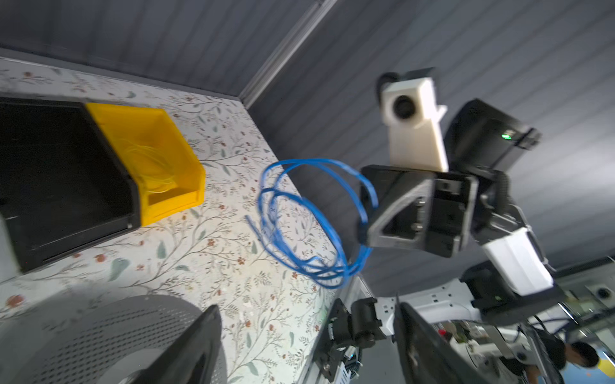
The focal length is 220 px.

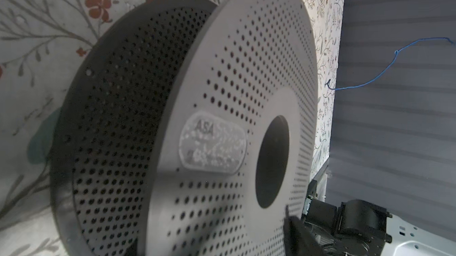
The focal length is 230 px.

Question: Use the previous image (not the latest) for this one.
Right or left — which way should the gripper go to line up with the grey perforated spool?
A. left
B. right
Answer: A

